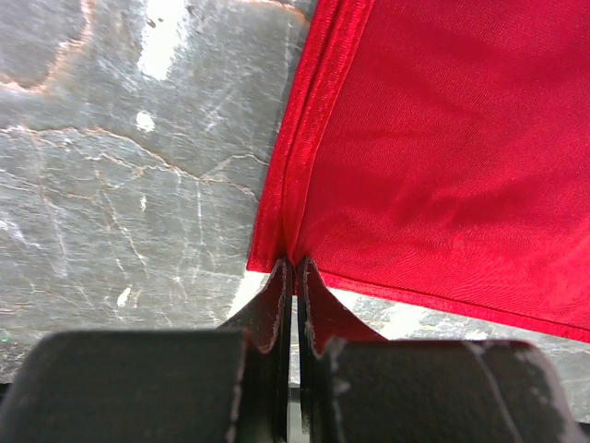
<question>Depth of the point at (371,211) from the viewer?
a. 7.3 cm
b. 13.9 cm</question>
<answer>b</answer>
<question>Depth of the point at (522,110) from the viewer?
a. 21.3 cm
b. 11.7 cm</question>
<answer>b</answer>
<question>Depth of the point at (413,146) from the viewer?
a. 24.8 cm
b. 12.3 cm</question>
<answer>b</answer>
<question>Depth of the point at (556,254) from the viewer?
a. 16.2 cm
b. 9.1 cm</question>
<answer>a</answer>
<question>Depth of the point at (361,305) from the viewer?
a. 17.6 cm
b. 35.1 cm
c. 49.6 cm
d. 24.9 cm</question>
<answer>a</answer>
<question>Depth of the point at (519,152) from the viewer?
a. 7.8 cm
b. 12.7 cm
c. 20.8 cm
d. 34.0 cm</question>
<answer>b</answer>
